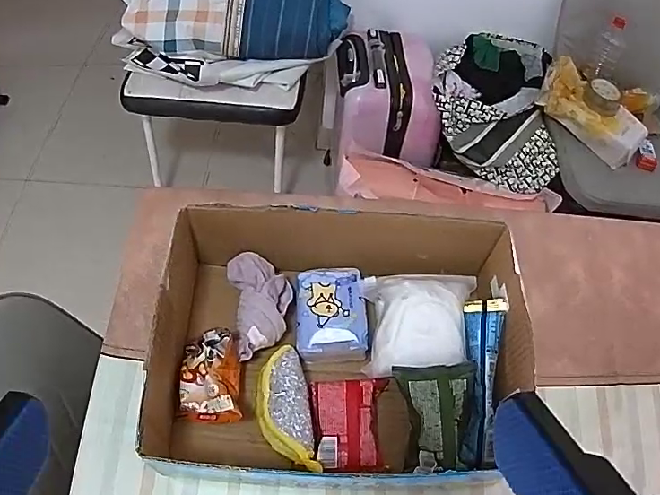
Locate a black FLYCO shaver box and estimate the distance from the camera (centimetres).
The camera can't see the black FLYCO shaver box from here.
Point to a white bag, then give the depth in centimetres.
(418, 326), 52 centimeters
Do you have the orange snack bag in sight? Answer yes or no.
Yes
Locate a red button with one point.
I don't see any red button in this image.
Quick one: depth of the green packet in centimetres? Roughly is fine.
47 centimeters
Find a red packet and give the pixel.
(346, 421)
